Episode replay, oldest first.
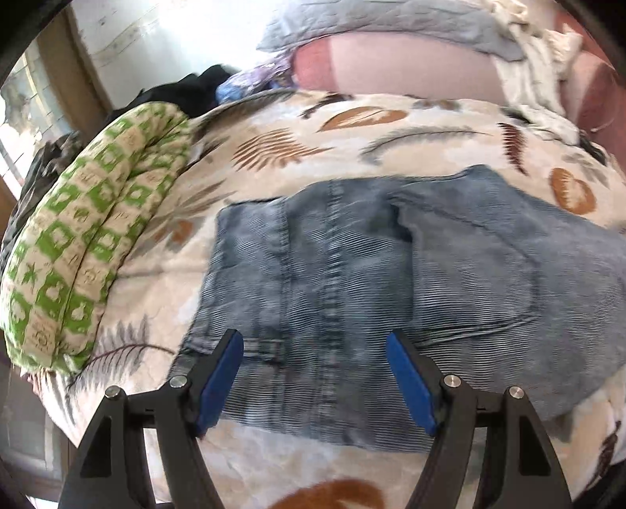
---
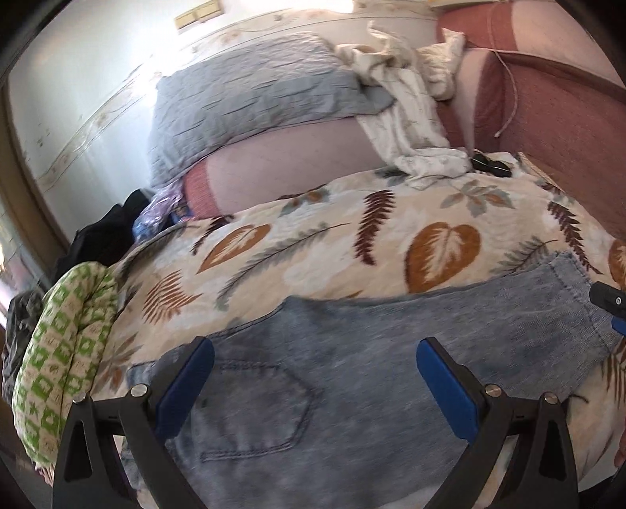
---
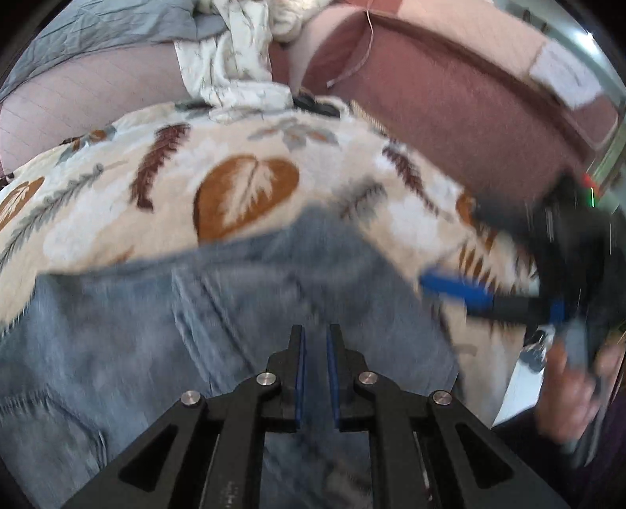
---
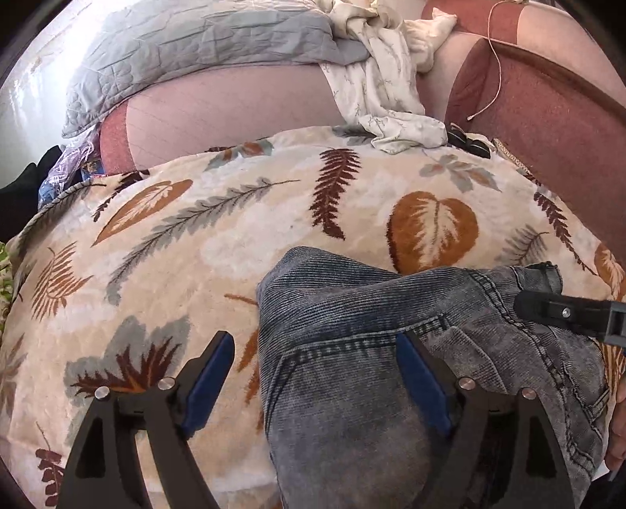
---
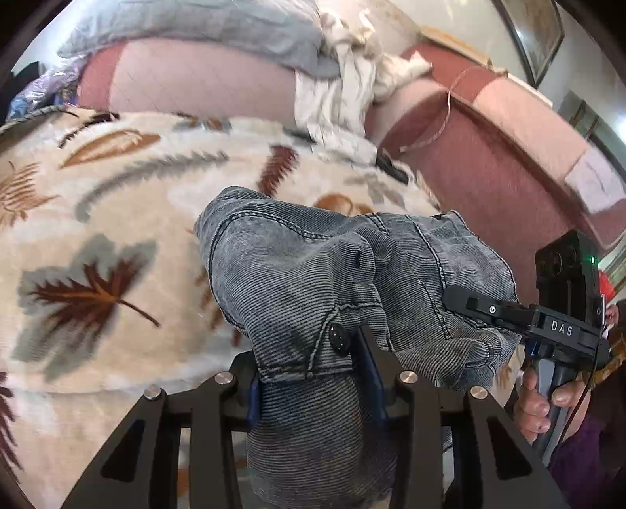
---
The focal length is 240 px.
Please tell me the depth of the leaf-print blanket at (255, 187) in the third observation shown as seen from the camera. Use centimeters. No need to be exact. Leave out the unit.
26

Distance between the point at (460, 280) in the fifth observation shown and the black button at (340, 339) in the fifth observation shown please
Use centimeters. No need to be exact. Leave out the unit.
12

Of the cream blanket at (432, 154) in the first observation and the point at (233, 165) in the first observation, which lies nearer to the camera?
cream blanket at (432, 154) in the first observation

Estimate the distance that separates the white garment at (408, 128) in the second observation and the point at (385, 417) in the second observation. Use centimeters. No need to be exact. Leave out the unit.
58

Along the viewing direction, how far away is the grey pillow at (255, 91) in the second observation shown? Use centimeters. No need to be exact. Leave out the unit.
47

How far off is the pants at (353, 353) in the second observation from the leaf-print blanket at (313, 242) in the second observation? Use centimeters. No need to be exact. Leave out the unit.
23

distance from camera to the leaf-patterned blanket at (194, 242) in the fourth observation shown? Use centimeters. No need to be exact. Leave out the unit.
23

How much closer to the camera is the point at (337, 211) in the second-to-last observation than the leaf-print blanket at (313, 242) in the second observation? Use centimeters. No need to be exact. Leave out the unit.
16

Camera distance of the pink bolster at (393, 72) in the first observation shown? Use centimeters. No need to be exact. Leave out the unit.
41

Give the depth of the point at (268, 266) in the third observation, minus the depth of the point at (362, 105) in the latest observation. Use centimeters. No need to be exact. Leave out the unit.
-34

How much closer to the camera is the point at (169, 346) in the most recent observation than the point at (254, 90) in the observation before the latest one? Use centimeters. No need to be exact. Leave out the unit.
23

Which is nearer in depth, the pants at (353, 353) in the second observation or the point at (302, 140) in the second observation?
pants at (353, 353) in the second observation

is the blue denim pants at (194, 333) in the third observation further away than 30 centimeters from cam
No.

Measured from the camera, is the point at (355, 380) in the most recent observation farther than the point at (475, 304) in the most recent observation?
No.

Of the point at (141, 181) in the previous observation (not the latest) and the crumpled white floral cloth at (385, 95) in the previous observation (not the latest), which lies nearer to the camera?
point at (141, 181) in the previous observation (not the latest)

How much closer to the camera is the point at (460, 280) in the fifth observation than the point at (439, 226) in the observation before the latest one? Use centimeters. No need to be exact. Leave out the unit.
8

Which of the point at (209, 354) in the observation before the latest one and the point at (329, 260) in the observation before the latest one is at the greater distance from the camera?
point at (329, 260) in the observation before the latest one

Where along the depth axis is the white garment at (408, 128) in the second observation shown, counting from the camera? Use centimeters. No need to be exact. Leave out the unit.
50

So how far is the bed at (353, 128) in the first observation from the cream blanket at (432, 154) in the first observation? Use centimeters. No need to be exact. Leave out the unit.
14

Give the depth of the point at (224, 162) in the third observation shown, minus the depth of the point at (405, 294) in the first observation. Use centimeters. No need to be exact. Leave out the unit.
15

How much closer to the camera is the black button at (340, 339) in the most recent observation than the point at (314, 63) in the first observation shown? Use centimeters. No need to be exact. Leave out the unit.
35

